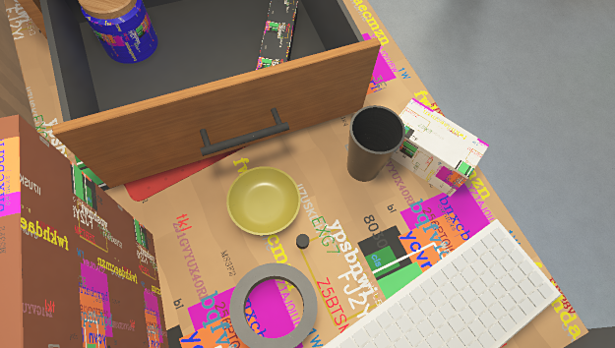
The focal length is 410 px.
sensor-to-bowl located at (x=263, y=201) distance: 59.5 cm.
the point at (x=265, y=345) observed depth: 49.7 cm.
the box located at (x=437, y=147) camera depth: 56.3 cm.
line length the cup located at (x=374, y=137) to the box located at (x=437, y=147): 9.0 cm.
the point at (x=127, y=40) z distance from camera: 61.5 cm.
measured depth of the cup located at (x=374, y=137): 59.5 cm.
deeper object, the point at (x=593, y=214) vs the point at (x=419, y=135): The point at (x=593, y=214).
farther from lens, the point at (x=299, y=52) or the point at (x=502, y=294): The point at (x=299, y=52).
